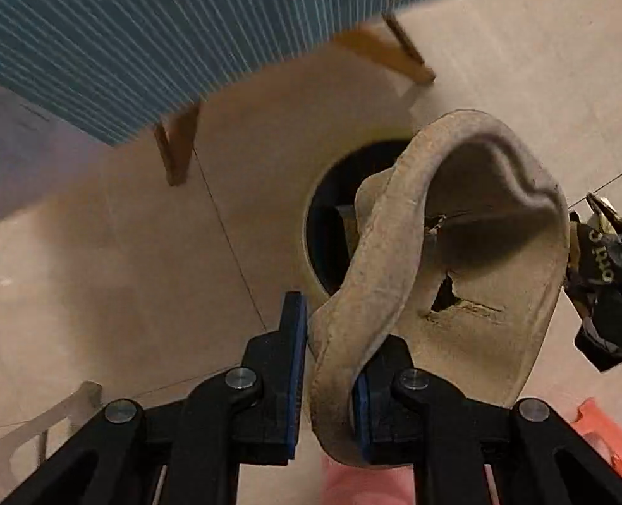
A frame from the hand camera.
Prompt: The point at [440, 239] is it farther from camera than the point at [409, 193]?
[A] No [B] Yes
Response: B

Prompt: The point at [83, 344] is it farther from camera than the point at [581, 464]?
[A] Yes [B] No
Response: A

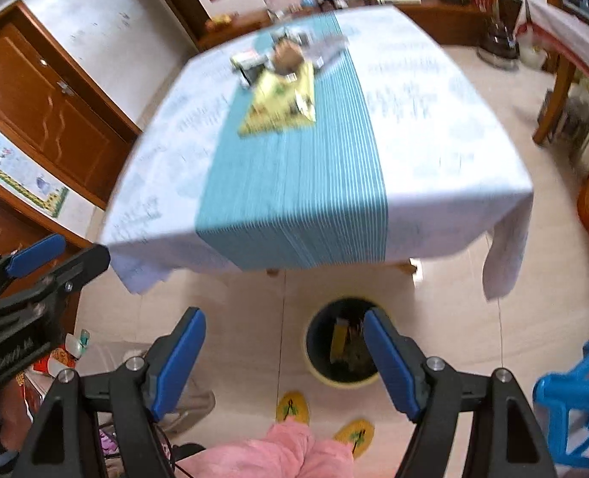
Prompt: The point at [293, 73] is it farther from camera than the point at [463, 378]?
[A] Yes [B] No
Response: A

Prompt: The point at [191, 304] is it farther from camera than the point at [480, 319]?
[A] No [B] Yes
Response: B

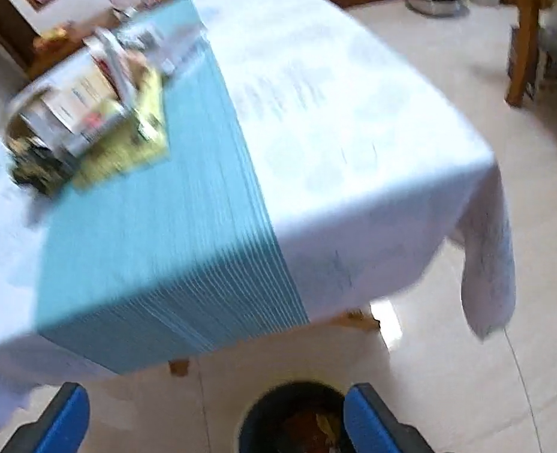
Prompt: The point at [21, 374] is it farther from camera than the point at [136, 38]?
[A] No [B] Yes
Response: A

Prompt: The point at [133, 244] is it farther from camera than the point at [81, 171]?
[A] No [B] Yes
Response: A

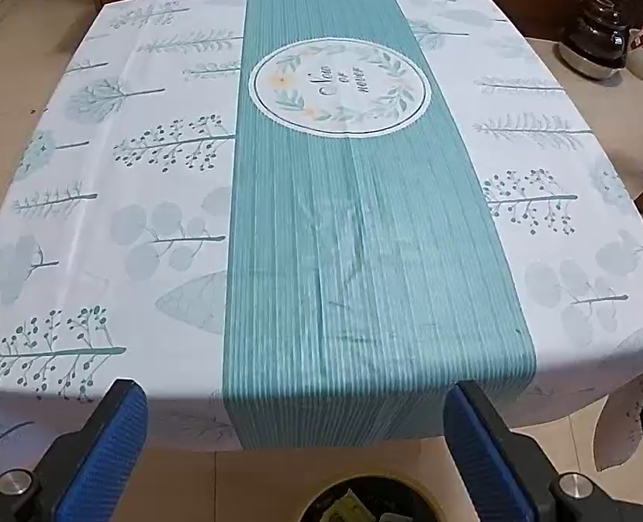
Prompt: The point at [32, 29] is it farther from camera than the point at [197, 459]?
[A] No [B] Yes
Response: B

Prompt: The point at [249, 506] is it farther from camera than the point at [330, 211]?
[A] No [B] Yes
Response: B

